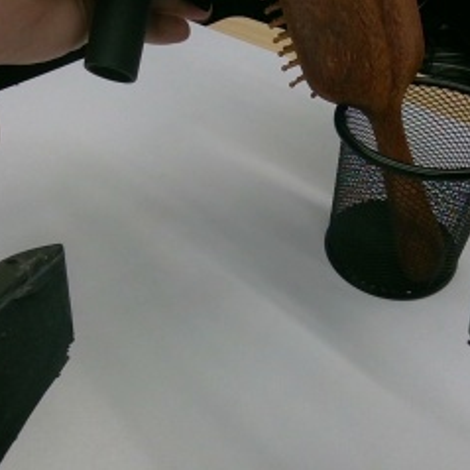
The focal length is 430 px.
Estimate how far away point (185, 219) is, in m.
0.312
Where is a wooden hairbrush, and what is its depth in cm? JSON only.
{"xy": [354, 38], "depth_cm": 20.3}
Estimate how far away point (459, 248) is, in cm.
23.6
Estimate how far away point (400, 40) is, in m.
0.209
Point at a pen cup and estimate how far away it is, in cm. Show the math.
Pixel: (465, 128)
Edge pixels: (346, 279), (455, 85)
Size in pixels = sqrt((455 - 346)^2 + (279 - 85)^2) = 223 px
Real size ≈ 12.4 cm
Distance from the camera = focal length * real size / size in pixels = 430 * 12.4 / 223 = 23.9 cm
